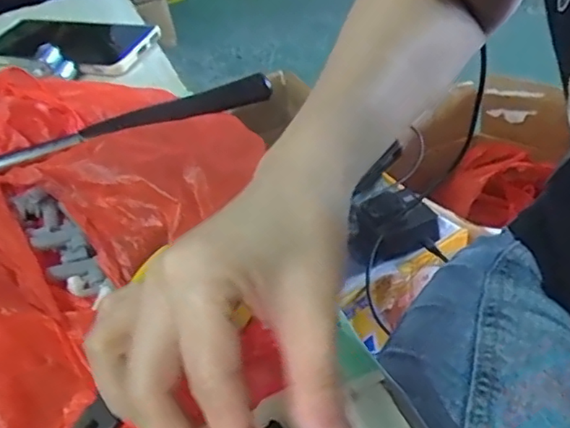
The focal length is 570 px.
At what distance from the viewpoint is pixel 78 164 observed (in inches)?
12.58

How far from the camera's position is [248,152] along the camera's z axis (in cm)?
32.7

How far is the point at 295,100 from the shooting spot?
3.171 feet

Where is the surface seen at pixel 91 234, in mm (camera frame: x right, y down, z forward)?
(-103, 11, 301)

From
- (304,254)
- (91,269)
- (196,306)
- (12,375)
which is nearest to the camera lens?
(196,306)

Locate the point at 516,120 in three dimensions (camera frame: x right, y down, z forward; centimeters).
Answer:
(37.1, -15.0, 93.9)

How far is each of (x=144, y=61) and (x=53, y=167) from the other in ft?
0.607

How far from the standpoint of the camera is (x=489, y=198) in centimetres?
97.8

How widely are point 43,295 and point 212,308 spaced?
13.3 cm

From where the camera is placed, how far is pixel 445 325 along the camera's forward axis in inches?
12.56

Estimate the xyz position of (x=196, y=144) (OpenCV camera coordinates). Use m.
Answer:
(-0.053, -0.042, 0.342)

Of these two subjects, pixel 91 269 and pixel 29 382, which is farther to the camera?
pixel 91 269

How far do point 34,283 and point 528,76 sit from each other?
0.803m

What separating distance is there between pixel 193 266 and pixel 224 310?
0.68 inches

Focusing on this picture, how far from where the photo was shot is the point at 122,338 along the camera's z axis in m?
0.202

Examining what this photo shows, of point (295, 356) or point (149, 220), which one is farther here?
point (149, 220)

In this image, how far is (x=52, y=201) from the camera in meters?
0.338

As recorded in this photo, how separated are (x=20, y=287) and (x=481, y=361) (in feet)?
0.759

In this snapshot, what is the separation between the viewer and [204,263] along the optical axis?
186 mm

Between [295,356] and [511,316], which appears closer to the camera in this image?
[295,356]

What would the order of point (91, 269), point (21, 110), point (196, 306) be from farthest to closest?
point (21, 110), point (91, 269), point (196, 306)

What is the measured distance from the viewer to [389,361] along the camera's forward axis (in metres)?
0.324

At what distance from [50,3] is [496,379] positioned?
0.547 m
